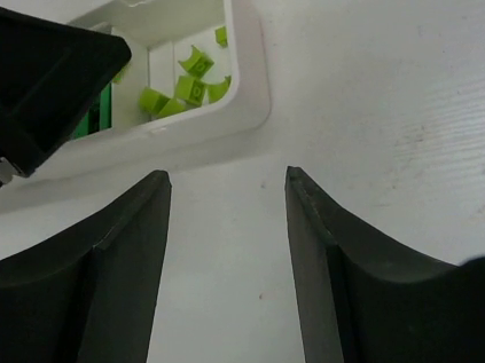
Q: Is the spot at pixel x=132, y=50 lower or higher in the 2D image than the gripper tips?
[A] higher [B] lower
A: A
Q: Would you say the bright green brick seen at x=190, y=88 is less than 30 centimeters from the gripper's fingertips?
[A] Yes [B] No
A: A
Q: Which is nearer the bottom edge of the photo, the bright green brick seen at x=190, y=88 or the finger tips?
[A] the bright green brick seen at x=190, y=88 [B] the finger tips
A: B
